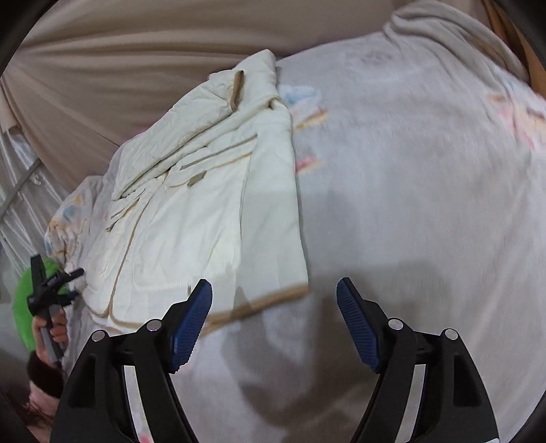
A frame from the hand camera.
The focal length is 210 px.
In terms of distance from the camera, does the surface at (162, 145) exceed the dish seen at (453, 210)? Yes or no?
No dish in view

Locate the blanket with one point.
(410, 170)

